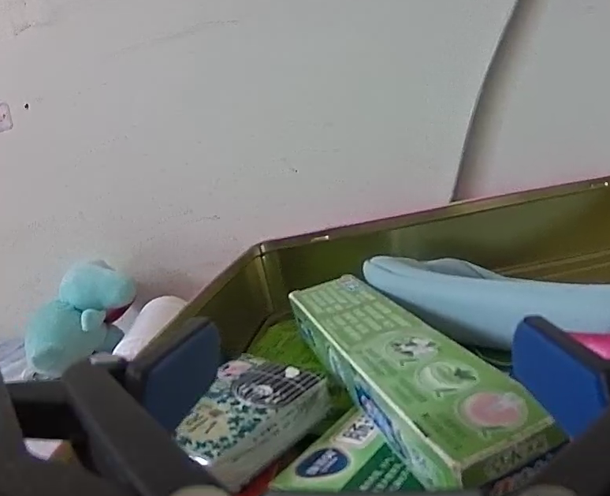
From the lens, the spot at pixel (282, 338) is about 355 mm away.
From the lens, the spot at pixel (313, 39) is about 415 mm away.
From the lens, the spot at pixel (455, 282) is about 280 mm away.
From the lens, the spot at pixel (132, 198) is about 484 mm away.
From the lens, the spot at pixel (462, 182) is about 429 mm away.
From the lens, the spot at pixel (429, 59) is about 404 mm away.
